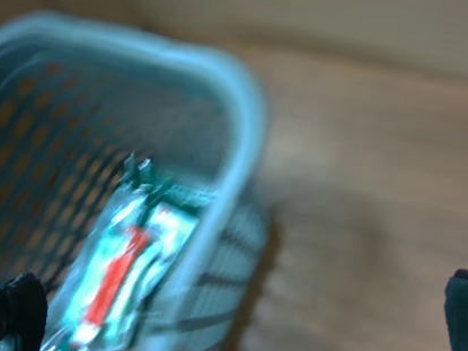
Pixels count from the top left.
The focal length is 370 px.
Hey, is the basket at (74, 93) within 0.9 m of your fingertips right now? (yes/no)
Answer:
Yes
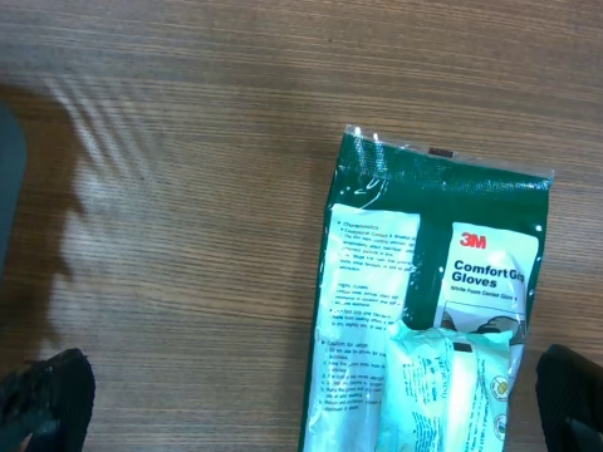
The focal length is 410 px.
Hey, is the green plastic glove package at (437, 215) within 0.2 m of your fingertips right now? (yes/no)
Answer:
Yes
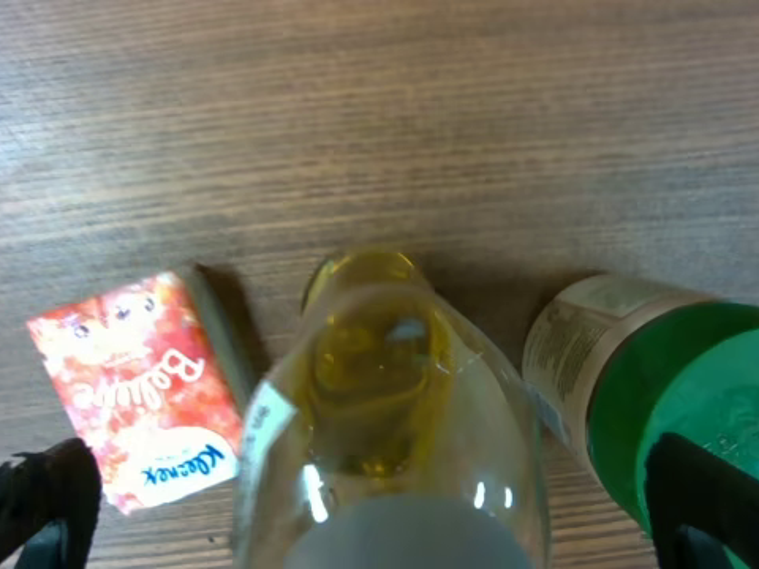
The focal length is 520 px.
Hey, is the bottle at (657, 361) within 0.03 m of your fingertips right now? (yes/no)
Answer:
No
